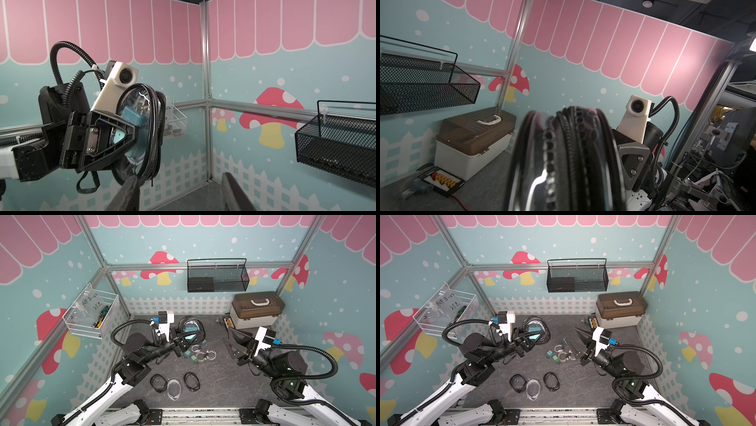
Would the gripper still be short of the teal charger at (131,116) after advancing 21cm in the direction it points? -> no
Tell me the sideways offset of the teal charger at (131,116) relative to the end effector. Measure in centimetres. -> left 5cm
